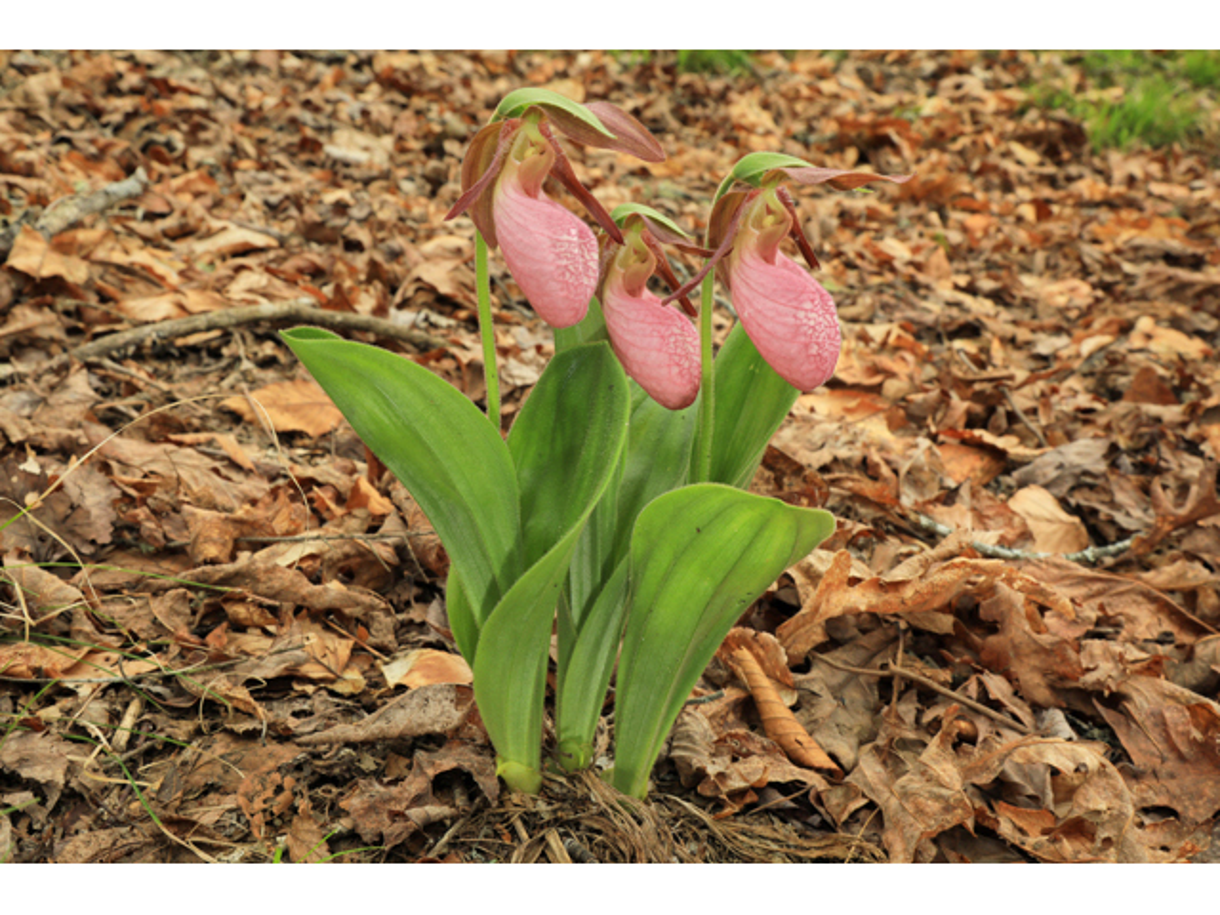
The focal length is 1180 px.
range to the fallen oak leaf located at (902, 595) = 0.595 m
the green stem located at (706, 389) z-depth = 0.438 m
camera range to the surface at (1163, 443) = 0.838 m
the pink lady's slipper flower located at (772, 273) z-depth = 0.420 m
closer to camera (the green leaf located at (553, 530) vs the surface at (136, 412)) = the green leaf located at (553, 530)
